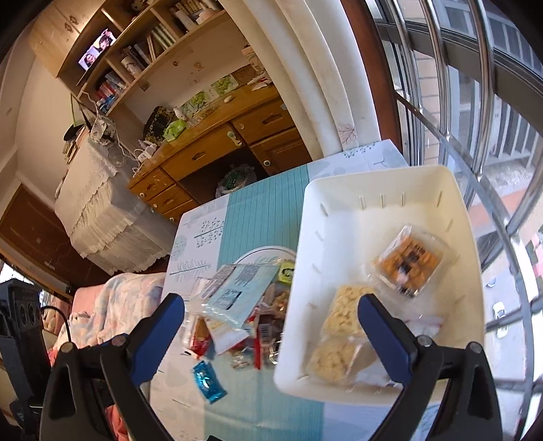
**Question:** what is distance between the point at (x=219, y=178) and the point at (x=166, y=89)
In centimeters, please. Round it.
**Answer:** About 76 cm apart.

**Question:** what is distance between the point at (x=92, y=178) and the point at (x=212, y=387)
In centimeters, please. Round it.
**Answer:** About 153 cm apart.

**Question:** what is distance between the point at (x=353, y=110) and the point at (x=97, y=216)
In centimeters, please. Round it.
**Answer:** About 170 cm apart.

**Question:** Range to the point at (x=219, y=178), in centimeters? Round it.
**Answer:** The point at (x=219, y=178) sits about 145 cm away.

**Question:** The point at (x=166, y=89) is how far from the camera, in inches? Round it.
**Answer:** The camera is 44 in from the point at (x=166, y=89).

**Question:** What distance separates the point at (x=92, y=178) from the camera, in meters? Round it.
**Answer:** It's about 1.10 m away.

